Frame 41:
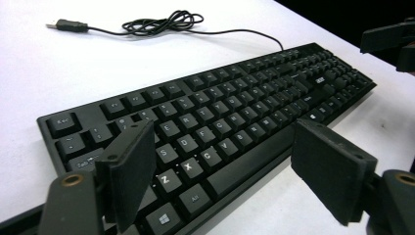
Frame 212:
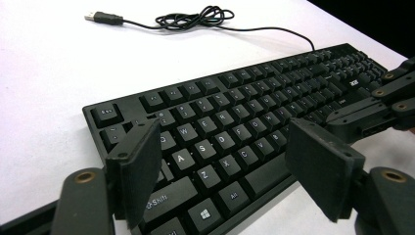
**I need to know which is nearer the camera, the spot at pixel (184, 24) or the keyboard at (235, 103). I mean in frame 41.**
the keyboard at (235, 103)

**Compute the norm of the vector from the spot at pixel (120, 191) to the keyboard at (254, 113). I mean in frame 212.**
14.7 cm

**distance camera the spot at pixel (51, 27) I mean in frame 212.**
24.2 cm

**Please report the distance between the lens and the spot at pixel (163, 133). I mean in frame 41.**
14.5 cm

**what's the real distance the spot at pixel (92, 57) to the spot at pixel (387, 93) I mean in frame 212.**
26.9 cm

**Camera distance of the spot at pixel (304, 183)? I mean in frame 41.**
16.9 cm

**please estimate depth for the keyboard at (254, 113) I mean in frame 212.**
19.3 cm

